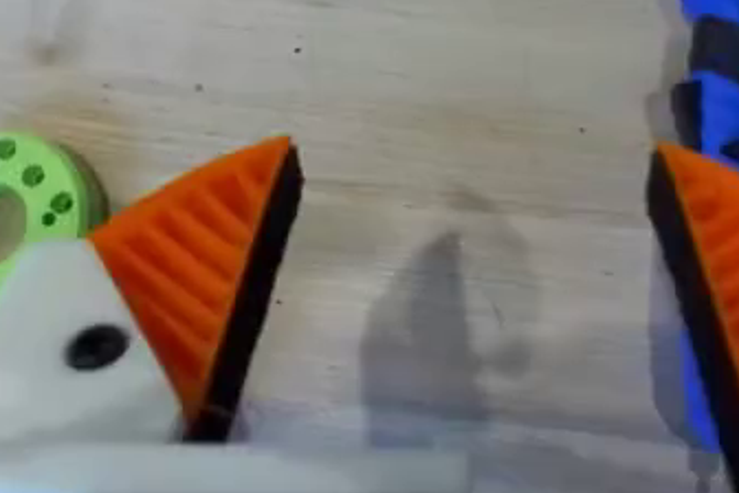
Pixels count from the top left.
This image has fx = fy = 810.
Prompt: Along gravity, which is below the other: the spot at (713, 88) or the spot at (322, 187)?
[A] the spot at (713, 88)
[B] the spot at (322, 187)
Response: B

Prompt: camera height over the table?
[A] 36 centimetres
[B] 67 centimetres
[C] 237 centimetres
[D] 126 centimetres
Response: A

